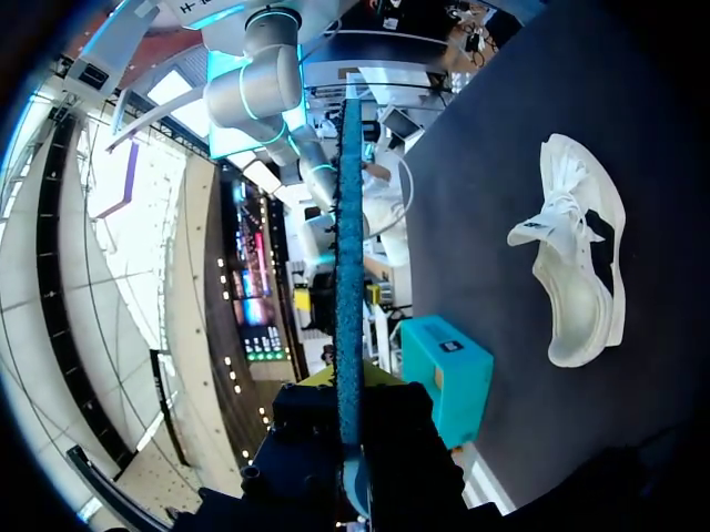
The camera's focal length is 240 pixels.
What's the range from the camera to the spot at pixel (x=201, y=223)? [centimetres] 499.0 cm
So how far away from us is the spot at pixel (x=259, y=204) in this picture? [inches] 262.3 in
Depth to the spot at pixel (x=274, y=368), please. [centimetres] 708.9 cm
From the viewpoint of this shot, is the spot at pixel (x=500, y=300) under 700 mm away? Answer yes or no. yes
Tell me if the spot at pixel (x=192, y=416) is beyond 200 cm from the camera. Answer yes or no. yes
